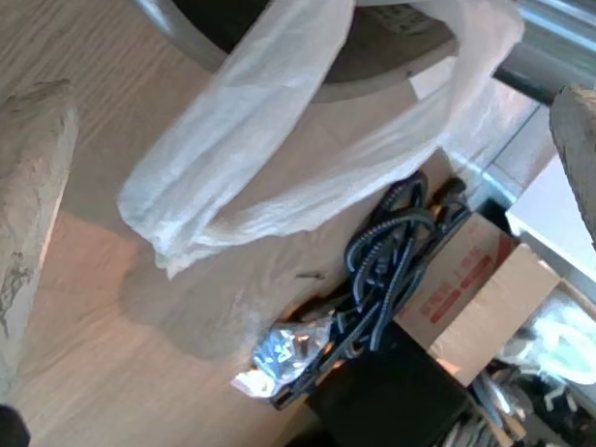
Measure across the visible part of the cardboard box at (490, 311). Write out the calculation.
Actual size ≈ 10.5 cm
Edges: (474, 297), (514, 332)
Size in pixels = √((514 - 474)² + (332 - 297)²) = 53 px
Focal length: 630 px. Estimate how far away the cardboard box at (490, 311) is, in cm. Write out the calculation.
Distance = focal length · actual size / size in pixels = 630 · 10.5 / 53 = 124.8 cm
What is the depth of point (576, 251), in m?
1.11
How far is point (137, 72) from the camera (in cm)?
54.5
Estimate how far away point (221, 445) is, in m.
1.24
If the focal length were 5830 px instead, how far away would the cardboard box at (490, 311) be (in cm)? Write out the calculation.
Distance = focal length · actual size / size in pixels = 5830 · 10.5 / 53 = 1155.0 cm
